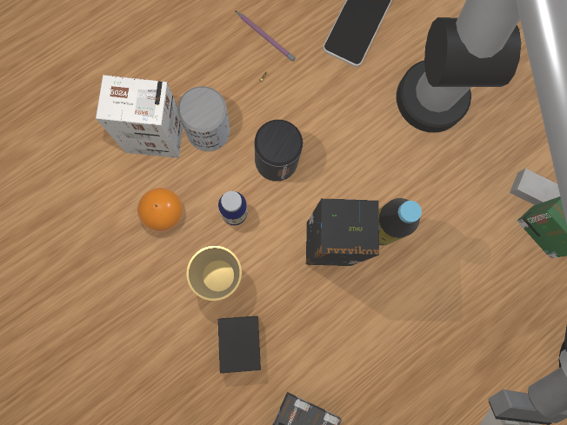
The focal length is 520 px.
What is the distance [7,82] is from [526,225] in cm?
92.2

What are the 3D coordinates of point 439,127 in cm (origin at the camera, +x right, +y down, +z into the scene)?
(27.1, -14.8, 88.6)

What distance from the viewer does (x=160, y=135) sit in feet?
2.513

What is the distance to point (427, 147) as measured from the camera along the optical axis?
0.912m

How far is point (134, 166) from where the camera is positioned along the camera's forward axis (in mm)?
880

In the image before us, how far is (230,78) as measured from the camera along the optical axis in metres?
0.915

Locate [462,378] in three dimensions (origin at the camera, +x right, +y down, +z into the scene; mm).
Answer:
(294, 273, 846)

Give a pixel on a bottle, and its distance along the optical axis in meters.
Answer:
(233, 208), 0.769 meters

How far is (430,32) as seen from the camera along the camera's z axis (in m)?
0.763

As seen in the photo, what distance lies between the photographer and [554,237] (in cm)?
83.3

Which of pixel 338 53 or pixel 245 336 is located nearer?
pixel 245 336

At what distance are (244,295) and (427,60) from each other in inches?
18.51

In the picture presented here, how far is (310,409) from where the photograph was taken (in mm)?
801

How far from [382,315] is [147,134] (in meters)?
0.473

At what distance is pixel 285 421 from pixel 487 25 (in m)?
0.634

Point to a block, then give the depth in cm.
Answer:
[534, 188], 87.9 cm

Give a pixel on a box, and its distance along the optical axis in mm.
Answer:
[239,344], 798 mm

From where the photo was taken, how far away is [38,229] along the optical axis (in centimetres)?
85.5

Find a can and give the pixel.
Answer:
[277,149]
